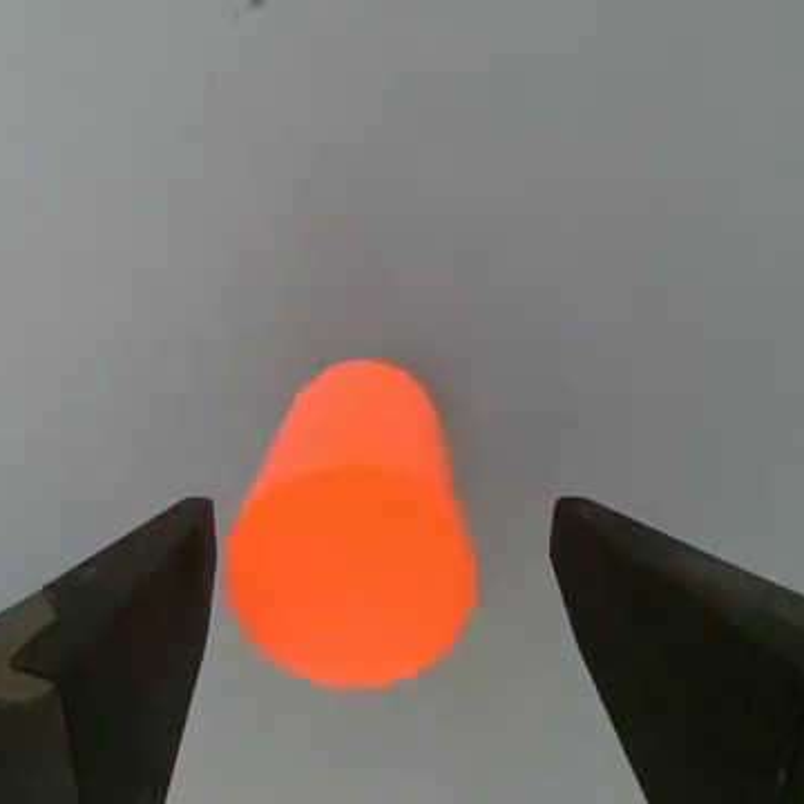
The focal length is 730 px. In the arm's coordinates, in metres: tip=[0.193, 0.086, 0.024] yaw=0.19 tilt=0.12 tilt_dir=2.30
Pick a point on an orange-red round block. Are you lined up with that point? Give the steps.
Orange-red round block: pixel (353, 548)
Where the gripper would land: (383, 534)
Error right in the image ≈ -0.004 m
Error up in the image ≈ 0.011 m
Image right, in the arm's axes = (cos(yaw), sin(yaw)) = (cos(0.19), sin(0.19)) = (0.982, 0.189)
Image up, in the arm's axes = (-sin(yaw), cos(yaw)) = (-0.189, 0.982)
Move = error right · image right + error up · image up = -0.004 · (0.982, 0.189) + 0.011 · (-0.189, 0.982) = (-0.006, 0.010) m
Target = tip + move = (0.193, 0.086) + (-0.006, 0.010) = (0.187, 0.096) m
Distance to move = √((-0.006)² + 0.010²) = 0.012 m
Lined up (within 0.02 m)? 0.012 < 0.02, so yes
